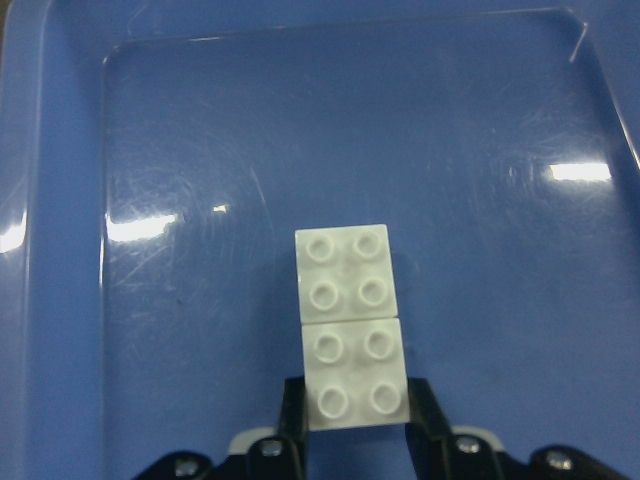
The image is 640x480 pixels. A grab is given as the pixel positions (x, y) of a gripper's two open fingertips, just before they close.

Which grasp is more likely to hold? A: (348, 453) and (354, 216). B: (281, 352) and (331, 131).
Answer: A

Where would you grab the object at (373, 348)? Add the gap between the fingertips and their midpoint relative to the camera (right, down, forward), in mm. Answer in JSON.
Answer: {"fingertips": [[269, 333], [423, 319]], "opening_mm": 55, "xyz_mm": [9, 31, 165]}

